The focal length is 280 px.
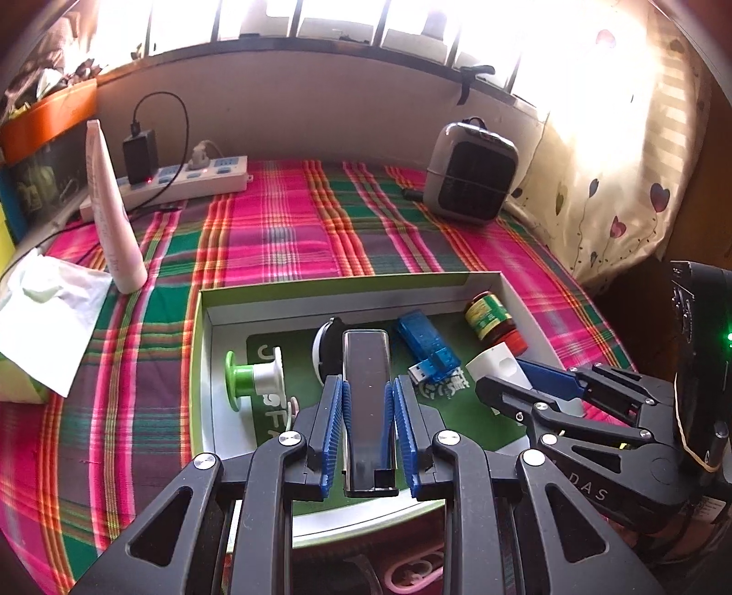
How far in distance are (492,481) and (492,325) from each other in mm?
151

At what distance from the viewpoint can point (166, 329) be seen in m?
0.167

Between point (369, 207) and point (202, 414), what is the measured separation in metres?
0.297

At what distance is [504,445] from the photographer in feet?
0.529

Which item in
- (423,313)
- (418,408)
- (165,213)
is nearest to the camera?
(418,408)

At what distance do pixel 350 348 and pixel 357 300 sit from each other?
77 millimetres

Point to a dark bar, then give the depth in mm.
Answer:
(366, 380), 118 mm

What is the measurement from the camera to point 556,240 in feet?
1.560

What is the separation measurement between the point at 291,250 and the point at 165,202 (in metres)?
0.203

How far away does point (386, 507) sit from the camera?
126 mm

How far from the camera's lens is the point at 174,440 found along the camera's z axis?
0.123 meters

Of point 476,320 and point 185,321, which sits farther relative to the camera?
point 476,320

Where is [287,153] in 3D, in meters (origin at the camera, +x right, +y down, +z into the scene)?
(-0.135, -0.277, 0.425)

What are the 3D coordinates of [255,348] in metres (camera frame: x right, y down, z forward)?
(-0.072, 0.025, 0.174)

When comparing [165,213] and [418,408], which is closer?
[418,408]

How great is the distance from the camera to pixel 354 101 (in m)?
0.381

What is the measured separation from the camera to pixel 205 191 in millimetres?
287

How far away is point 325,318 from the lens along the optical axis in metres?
0.199
